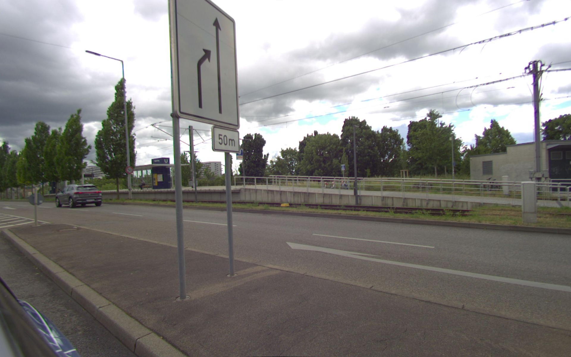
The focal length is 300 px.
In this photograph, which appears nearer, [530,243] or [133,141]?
[530,243]

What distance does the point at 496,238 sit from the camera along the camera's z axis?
23.8 ft

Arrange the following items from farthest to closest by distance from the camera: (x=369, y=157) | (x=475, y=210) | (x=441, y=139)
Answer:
(x=369, y=157)
(x=441, y=139)
(x=475, y=210)

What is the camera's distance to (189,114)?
3.51 meters

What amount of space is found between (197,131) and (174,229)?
23701mm

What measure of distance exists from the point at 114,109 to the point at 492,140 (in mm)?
45006

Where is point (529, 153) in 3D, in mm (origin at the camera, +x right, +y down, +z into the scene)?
(19953, -1905, 23871)

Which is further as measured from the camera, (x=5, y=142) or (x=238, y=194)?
(x=5, y=142)

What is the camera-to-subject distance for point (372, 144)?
142 ft

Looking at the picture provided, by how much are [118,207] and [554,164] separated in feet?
105

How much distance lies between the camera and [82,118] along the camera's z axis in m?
33.5

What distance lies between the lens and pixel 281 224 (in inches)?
399

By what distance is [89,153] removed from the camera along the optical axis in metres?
33.7

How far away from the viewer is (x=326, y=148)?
43762 millimetres

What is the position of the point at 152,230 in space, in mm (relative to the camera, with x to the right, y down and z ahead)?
(-4189, 1666, 9684)

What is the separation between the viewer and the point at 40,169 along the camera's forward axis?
34.5m

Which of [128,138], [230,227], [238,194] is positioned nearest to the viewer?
[230,227]

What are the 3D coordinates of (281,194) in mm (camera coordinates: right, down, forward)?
(12, 1191, 21576)

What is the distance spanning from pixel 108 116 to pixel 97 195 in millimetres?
9581

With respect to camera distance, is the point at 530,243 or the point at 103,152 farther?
the point at 103,152

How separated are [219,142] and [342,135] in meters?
42.2

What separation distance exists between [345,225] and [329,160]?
35.2 m

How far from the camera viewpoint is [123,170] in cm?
2555
